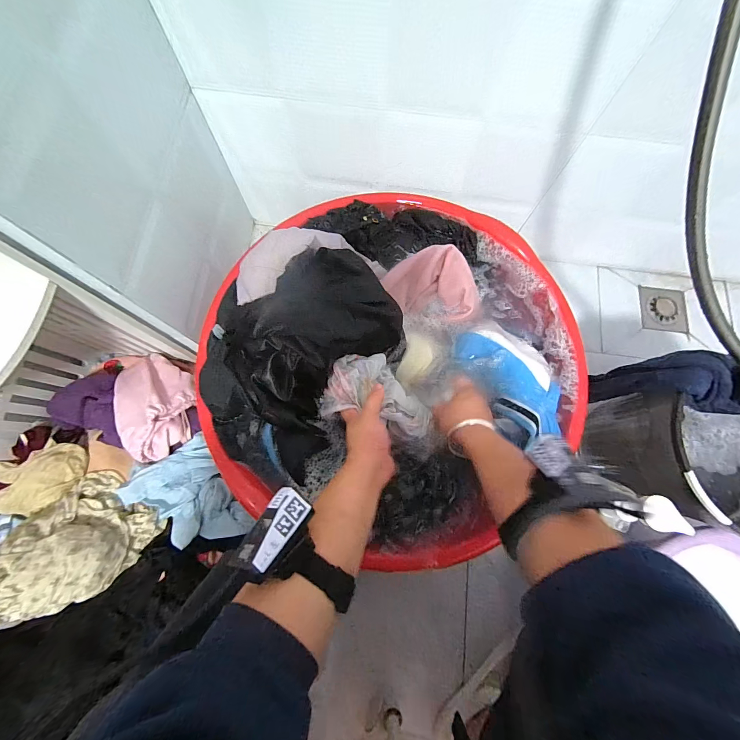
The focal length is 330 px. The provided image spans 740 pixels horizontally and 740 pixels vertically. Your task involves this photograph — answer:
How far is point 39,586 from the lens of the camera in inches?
16.77

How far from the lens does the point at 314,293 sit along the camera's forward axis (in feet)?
1.341

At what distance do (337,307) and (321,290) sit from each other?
0.094 feet

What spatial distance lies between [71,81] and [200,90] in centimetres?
23.0

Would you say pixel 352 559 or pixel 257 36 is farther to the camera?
pixel 257 36

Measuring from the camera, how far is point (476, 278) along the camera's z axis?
530 mm

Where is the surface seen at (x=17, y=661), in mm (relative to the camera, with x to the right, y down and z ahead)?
(-428, 354, 397)

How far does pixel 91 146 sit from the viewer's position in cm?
33.9

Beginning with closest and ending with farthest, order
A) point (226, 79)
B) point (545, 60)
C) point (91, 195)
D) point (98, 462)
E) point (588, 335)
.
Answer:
point (91, 195) < point (545, 60) < point (226, 79) < point (98, 462) < point (588, 335)

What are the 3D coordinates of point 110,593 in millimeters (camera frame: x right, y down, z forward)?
(-366, 315, 461)

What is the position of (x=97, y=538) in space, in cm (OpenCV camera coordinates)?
(-39.9, 24.7, 47.8)

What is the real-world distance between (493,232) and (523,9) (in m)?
0.250

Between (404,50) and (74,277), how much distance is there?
0.481m

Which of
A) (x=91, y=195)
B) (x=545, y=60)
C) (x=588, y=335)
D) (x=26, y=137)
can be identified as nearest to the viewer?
(x=26, y=137)

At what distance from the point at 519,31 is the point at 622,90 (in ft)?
0.519

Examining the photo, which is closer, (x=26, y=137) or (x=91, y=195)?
(x=26, y=137)

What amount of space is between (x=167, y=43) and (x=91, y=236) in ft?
0.963

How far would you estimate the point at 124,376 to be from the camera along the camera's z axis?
0.559 m

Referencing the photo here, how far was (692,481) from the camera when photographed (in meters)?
0.404

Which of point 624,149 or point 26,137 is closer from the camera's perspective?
point 26,137

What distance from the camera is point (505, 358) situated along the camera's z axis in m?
0.483

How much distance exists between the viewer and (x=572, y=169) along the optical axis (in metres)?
0.543

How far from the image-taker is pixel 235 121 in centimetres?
53.8
